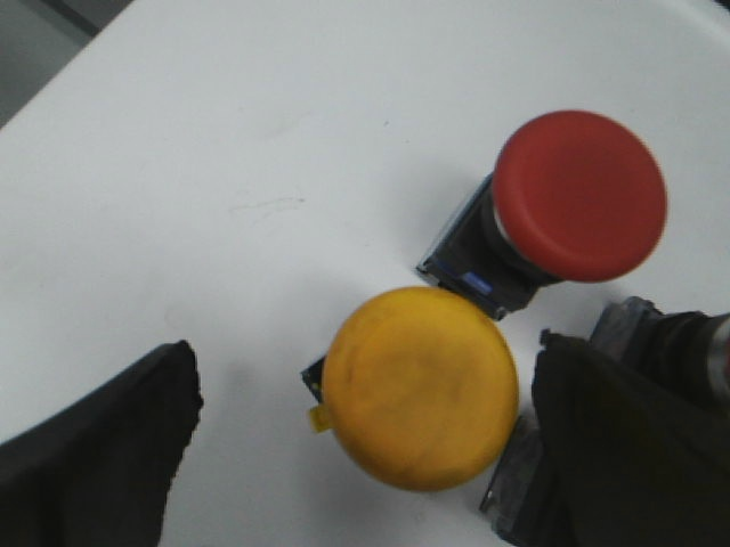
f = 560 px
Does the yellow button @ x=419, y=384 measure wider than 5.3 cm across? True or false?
False
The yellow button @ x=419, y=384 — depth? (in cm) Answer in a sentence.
In this image, the depth of the yellow button @ x=419, y=384 is roughly 10.6 cm.
